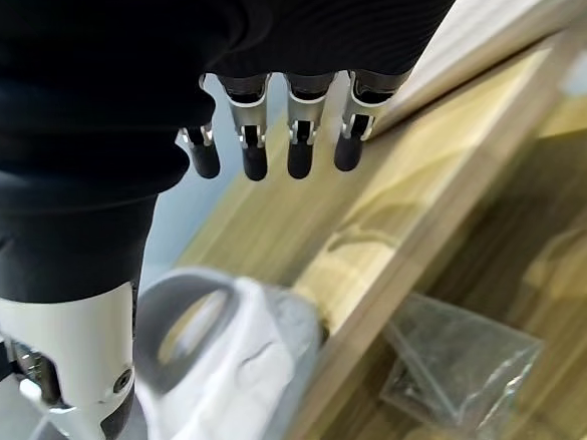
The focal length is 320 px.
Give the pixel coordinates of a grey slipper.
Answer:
[160,306]

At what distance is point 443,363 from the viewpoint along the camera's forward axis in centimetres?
30.1

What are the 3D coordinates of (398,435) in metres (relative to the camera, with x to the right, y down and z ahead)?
(0.098, 0.202, 0.296)

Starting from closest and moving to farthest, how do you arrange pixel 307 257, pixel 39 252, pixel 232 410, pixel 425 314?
pixel 39 252 → pixel 232 410 → pixel 307 257 → pixel 425 314

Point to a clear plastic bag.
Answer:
(470,384)

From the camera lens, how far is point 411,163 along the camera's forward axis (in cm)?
20.9

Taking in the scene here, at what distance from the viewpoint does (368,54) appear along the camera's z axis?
78 mm

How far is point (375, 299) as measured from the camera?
16.7 cm

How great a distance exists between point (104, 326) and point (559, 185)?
41.6 cm

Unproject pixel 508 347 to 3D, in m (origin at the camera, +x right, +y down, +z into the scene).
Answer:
(0.177, 0.105, 0.265)

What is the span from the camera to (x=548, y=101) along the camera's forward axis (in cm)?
16.9

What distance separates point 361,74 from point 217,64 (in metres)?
0.048

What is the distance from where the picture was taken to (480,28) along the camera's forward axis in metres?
0.194

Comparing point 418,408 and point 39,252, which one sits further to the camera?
point 418,408

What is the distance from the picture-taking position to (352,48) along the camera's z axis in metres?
0.075

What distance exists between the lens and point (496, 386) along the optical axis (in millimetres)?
256

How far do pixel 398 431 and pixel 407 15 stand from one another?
343mm

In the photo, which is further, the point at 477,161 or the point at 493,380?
the point at 493,380

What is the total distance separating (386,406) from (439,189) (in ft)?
0.849
